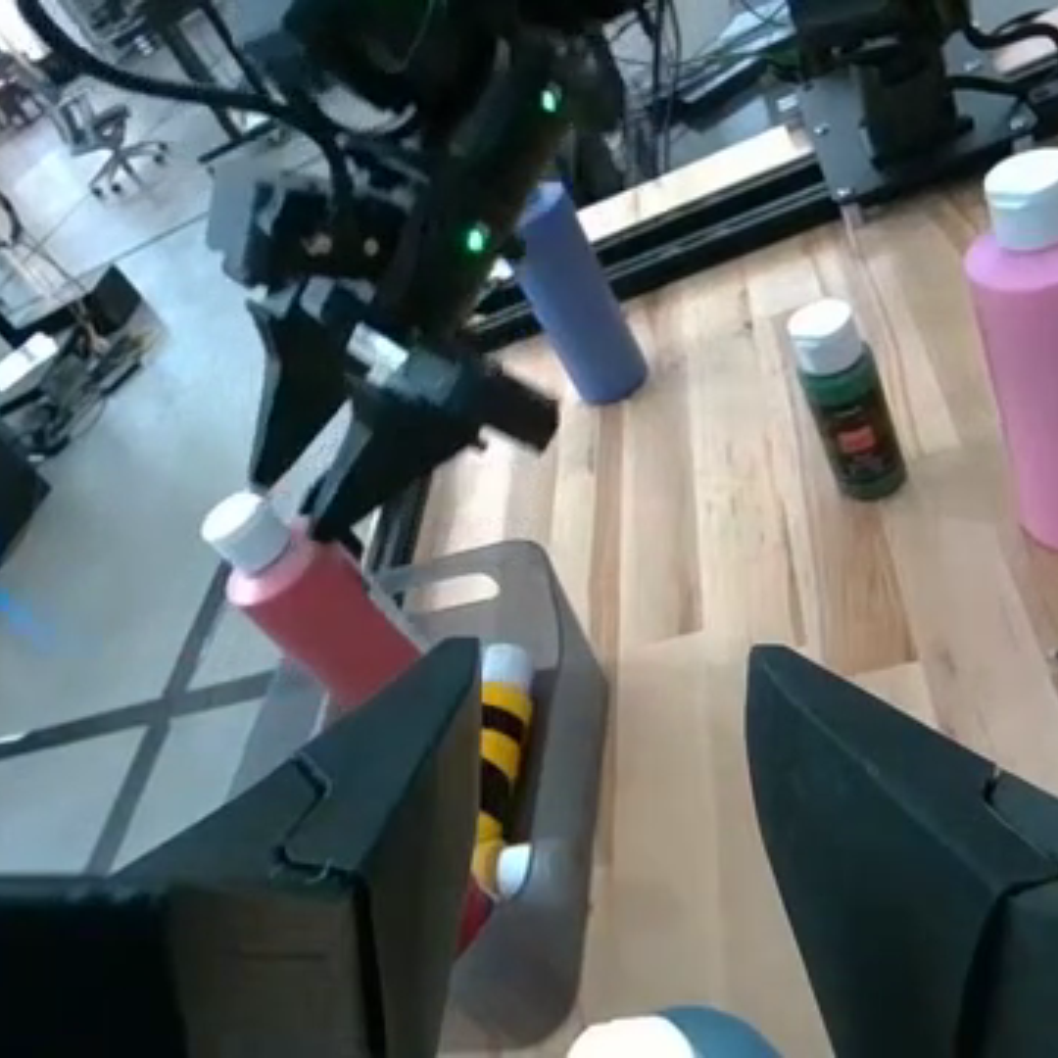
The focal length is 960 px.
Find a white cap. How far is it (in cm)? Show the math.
Pixel: (1033, 186)
Edges: (1027, 150), (1043, 249)
Apparent span = sqrt((1043 - 1027)^2 + (249 - 150)^2) = 100 px
Real span ≈ 3.3 cm
Depth = focal length * real span / apparent span = 960 * 3.3 / 100 = 31.7 cm
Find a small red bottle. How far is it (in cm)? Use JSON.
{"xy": [295, 589], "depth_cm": 33.4}
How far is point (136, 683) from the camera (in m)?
2.31
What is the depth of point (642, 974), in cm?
35.3
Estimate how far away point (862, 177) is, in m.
0.63
